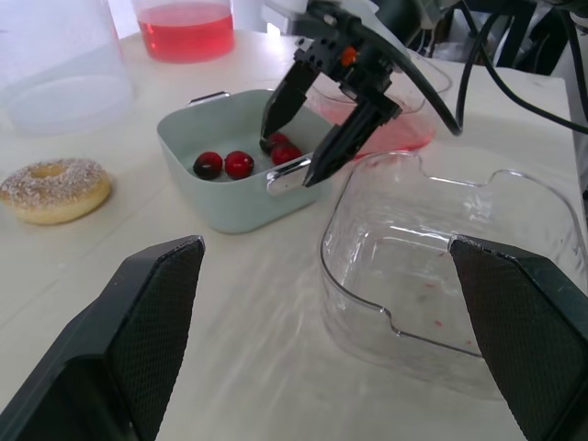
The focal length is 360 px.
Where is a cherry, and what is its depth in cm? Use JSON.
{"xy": [207, 167], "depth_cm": 36.3}
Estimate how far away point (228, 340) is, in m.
0.243
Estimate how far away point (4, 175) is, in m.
0.386
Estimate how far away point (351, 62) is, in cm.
23.4
